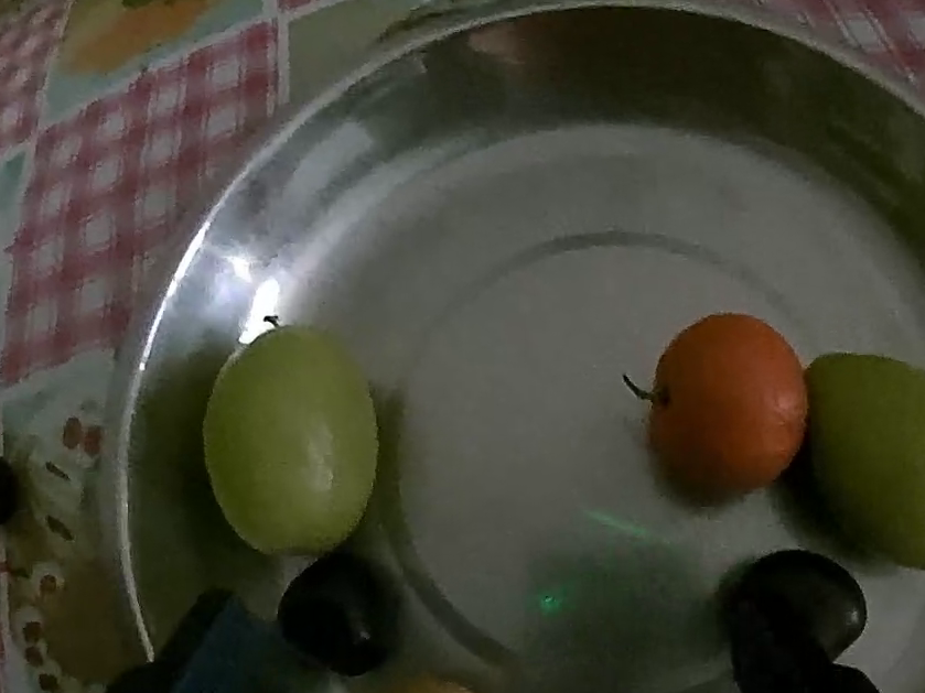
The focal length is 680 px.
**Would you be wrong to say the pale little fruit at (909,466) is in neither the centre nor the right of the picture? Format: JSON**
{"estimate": "yes"}

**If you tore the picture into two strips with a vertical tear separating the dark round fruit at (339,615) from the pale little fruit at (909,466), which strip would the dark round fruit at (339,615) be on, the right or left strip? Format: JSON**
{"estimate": "left"}

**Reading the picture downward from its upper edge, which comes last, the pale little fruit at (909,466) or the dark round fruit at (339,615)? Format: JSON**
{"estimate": "the dark round fruit"}

